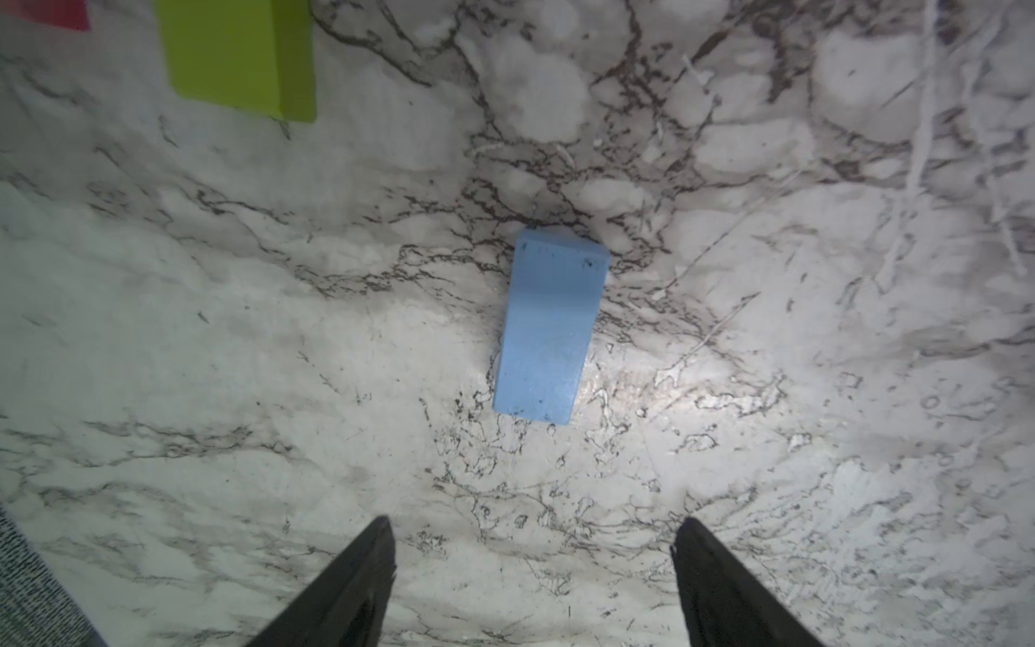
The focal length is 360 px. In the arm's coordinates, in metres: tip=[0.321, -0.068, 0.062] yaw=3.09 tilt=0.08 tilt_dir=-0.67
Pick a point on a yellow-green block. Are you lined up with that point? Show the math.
Yellow-green block: pixel (239, 46)
Where the gripper would land: (536, 427)
Offset right in the image ≈ -0.076 m
Offset up in the image ≈ 0.109 m
Image right, in the arm's axes = (cos(yaw), sin(yaw)) = (cos(3.09), sin(3.09)) = (-0.999, 0.052)
Image up, in the arm's axes = (-sin(yaw), cos(yaw)) = (-0.052, -0.999)
Move = offset right * image right + offset up * image up = -0.076 * (-0.999, 0.052) + 0.109 * (-0.052, -0.999) = (0.070, -0.113) m
Target = tip + move = (0.321, -0.068) + (0.070, -0.113) = (0.391, -0.181) m
Distance to move = sqrt(0.070^2 + (-0.113)^2) = 0.133 m
Lined up (within 0.02 m)? 0.133 >= 0.02, so no
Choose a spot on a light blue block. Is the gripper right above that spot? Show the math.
Light blue block: pixel (558, 273)
Where the gripper would land: (536, 427)
Offset right in the image ≈ 0.006 m
Offset up in the image ≈ 0.054 m
Image right, in the arm's axes = (cos(yaw), sin(yaw)) = (cos(3.09), sin(3.09)) = (-0.999, 0.052)
Image up, in the arm's axes = (-sin(yaw), cos(yaw)) = (-0.052, -0.999)
Move = offset right * image right + offset up * image up = 0.006 * (-0.999, 0.052) + 0.054 * (-0.052, -0.999) = (-0.009, -0.054) m
Target = tip + move = (0.321, -0.068) + (-0.009, -0.054) = (0.312, -0.122) m
Distance to move = sqrt((-0.009)^2 + (-0.054)^2) = 0.055 m
Lined up (within 0.02 m)? 0.055 >= 0.02, so no
